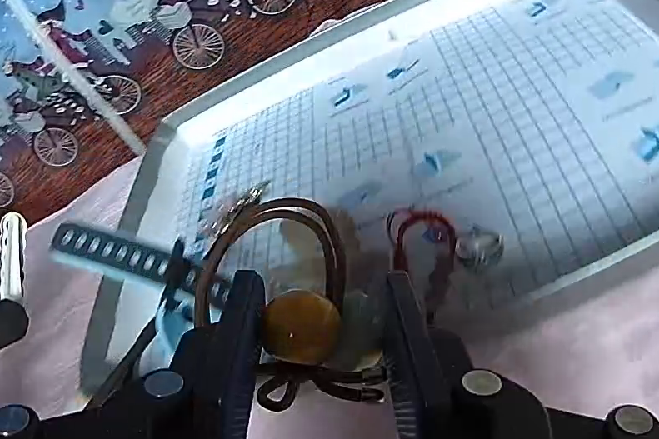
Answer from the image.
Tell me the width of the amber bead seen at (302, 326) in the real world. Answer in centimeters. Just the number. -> 1.8
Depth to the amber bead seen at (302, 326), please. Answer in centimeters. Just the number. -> 11.2
